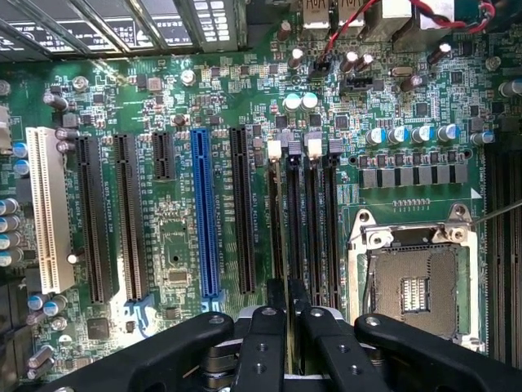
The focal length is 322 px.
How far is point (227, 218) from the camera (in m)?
0.181
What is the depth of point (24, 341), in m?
0.174
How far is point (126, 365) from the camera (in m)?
0.078
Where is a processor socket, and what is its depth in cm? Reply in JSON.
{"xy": [412, 286], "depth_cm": 18.5}
